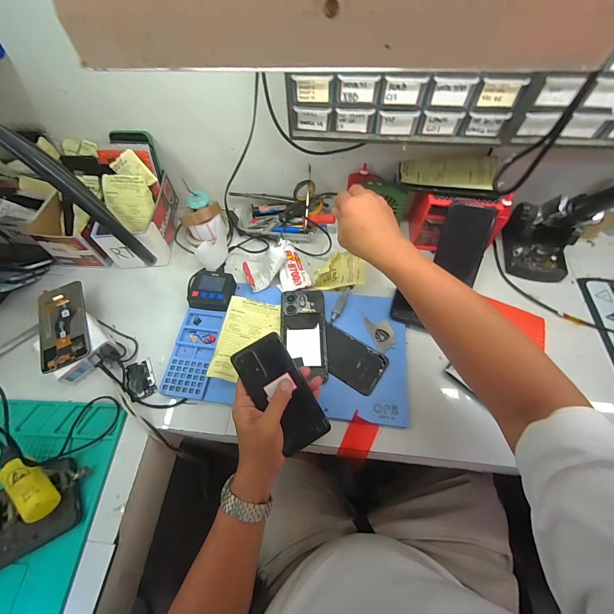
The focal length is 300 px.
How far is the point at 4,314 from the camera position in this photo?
55.2cm

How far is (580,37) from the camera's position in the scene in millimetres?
161

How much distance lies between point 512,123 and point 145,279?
636 mm

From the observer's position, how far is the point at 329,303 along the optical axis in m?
0.524

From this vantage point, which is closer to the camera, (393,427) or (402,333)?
(393,427)

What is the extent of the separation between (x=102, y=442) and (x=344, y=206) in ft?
1.605

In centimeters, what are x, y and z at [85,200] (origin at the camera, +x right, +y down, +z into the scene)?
(-25.9, -12.4, 34.5)

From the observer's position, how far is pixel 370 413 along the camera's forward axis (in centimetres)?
44.0

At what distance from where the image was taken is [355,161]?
56.2cm

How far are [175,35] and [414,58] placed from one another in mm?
142

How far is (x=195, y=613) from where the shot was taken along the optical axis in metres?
0.334

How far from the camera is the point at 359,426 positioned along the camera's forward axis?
1.423 feet

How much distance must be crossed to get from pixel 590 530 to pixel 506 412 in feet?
0.386

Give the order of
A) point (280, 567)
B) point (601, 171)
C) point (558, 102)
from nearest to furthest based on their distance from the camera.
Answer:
point (558, 102) → point (280, 567) → point (601, 171)

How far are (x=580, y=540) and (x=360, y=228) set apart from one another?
367 millimetres

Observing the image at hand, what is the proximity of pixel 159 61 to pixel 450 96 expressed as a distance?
33.4 centimetres

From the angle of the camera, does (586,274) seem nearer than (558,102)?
No

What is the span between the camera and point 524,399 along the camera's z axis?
12.06 inches

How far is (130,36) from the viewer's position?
0.173m

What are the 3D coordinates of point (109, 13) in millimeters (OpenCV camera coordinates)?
(-112, -166, 166)

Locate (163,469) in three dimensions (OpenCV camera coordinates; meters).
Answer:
(-0.232, 0.263, 0.477)

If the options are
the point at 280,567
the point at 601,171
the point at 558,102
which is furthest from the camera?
the point at 601,171

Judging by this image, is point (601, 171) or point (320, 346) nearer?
point (320, 346)
